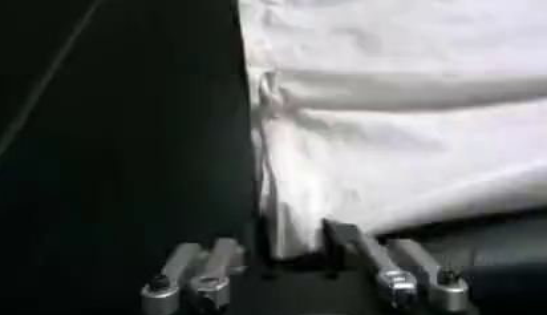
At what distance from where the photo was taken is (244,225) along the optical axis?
26.7cm

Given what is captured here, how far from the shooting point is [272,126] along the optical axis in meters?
0.309

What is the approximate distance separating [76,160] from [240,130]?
0.421 feet

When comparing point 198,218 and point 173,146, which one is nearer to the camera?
point 198,218

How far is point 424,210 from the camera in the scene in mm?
229

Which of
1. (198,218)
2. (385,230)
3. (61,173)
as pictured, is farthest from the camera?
(61,173)

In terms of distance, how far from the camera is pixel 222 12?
49.2cm

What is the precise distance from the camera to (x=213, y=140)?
0.330m

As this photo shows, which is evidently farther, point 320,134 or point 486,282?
point 320,134

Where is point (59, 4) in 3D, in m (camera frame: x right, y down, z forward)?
(-0.289, -0.206, 0.573)

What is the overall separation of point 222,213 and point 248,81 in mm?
137

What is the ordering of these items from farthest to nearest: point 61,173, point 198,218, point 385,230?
point 61,173 → point 198,218 → point 385,230

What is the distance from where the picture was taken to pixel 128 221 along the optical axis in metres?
0.283

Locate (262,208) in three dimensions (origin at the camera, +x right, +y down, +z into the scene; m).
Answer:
(-0.007, 0.030, 0.268)

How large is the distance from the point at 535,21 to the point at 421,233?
0.252 m

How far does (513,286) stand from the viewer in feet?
0.730

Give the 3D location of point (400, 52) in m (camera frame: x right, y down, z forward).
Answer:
(0.102, -0.084, 0.347)

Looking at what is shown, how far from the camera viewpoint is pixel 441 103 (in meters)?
0.300

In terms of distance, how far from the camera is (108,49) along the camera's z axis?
0.460 meters

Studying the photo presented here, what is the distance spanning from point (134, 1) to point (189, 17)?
10.6cm

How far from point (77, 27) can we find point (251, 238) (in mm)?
397

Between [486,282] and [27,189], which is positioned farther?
[27,189]

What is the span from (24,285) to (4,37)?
38.4 cm
